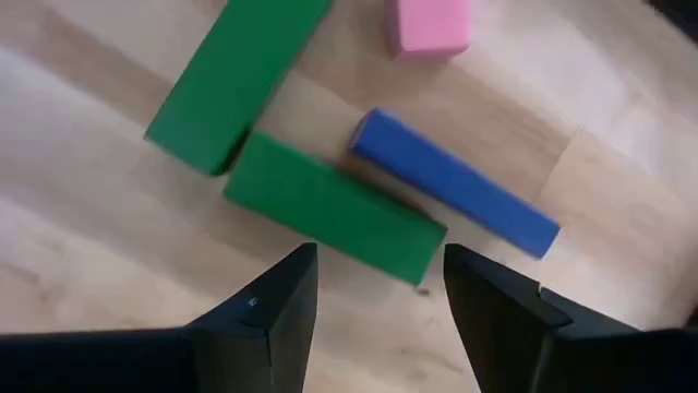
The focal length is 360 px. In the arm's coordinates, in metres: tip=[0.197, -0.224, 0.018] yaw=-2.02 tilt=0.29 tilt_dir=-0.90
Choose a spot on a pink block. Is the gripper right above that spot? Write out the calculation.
Pink block: at (429, 25)
Where the gripper would land: (378, 242)
Gap right in the picture ~ 0.017 m
Gap up in the picture ~ 0.077 m
Picture right, in the arm's axes = (cos(yaw), sin(yaw)) = (cos(-2.02), sin(-2.02)) = (-0.434, -0.901)
Picture up, in the arm's axes = (-sin(yaw), cos(yaw)) = (0.901, -0.434)
Move = gap right * picture right + gap up * picture up = 0.017 * (-0.434, -0.901) + 0.077 * (0.901, -0.434) = (0.062, -0.049) m
New position = tip + move = (0.197, -0.224) + (0.062, -0.049) = (0.259, -0.273) m
Distance to move = sqrt(0.062**2 + (-0.049)**2) = 0.079 m
Lined up (within 0.02 m)? 0.079 >= 0.02, so no
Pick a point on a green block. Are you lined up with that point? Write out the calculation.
Green block: at (332, 207)
Where the gripper would land: (378, 242)
Gap right in the picture ~ -0.017 m
Gap up in the picture ~ 0.013 m
Picture right, in the arm's axes = (cos(yaw), sin(yaw)) = (cos(-2.02), sin(-2.02)) = (-0.434, -0.901)
Picture up, in the arm's axes = (-sin(yaw), cos(yaw)) = (0.901, -0.434)
Move = gap right * picture right + gap up * picture up = -0.017 * (-0.434, -0.901) + 0.013 * (0.901, -0.434) = (0.019, 0.010) m
New position = tip + move = (0.197, -0.224) + (0.019, 0.010) = (0.216, -0.214) m
Distance to move = sqrt(0.019**2 + 0.010**2) = 0.021 m
Lined up (within 0.02 m)? 0.021 >= 0.02, so no
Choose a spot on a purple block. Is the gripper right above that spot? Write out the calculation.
Purple block: at (453, 197)
Where the gripper would land: (378, 242)
Gap right in the picture ~ 0.025 m
Gap up in the picture ~ 0.017 m
Picture right, in the arm's axes = (cos(yaw), sin(yaw)) = (cos(-2.02), sin(-2.02)) = (-0.434, -0.901)
Picture up, in the arm's axes = (-sin(yaw), cos(yaw)) = (0.901, -0.434)
Move = gap right * picture right + gap up * picture up = 0.025 * (-0.434, -0.901) + 0.017 * (0.901, -0.434) = (0.004, -0.030) m
New position = tip + move = (0.197, -0.224) + (0.004, -0.030) = (0.201, -0.254) m
Distance to move = sqrt(0.004**2 + (-0.030)**2) = 0.030 m
Lined up (within 0.02 m)? 0.030 >= 0.02, so no
